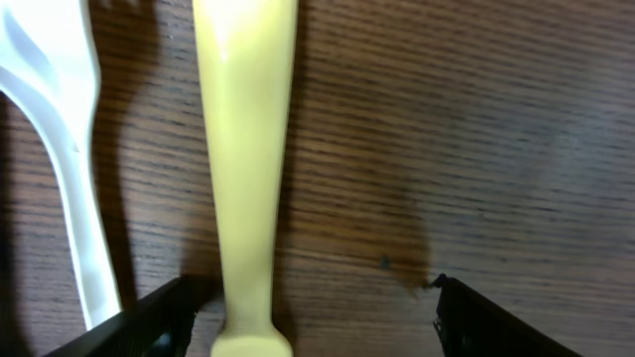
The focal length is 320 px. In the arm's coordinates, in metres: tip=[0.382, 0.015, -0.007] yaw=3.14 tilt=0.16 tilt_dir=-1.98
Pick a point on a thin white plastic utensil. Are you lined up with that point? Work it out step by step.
Thin white plastic utensil: at (50, 65)
Spot straight below the gripper: (313, 284)
Offset right in the image ≈ -0.054 m
Offset up in the image ≈ 0.063 m
Image right, in the arm's axes = (cos(yaw), sin(yaw)) = (cos(3.14), sin(3.14)) = (-1.000, 0.002)
Image up, in the arm's axes = (-sin(yaw), cos(yaw)) = (-0.002, -1.000)
Move = offset right × image right + offset up × image up = -0.054 × (-1.000, 0.002) + 0.063 × (-0.002, -1.000) = (0.054, -0.063) m
New position = tip + move = (0.382, 0.015) + (0.054, -0.063) = (0.436, -0.048) m
Length of the move = √(0.054² + (-0.063)²) = 0.083 m
Lined up (within 0.02 m)? 0.083 ≥ 0.02, so no
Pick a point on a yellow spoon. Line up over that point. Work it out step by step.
Yellow spoon: at (245, 28)
Spot straight below the gripper: (313, 284)
Offset right in the image ≈ -0.015 m
Offset up in the image ≈ 0.070 m
Image right, in the arm's axes = (cos(yaw), sin(yaw)) = (cos(3.14), sin(3.14)) = (-1.000, 0.002)
Image up, in the arm's axes = (-sin(yaw), cos(yaw)) = (-0.002, -1.000)
Move = offset right × image right + offset up × image up = -0.015 × (-1.000, 0.002) + 0.070 × (-0.002, -1.000) = (0.015, -0.070) m
New position = tip + move = (0.382, 0.015) + (0.015, -0.070) = (0.397, -0.055) m
Length of the move = √(0.015² + (-0.070)²) = 0.072 m
Lined up before moving (within 0.02 m)? 0.072 ≥ 0.02, so no
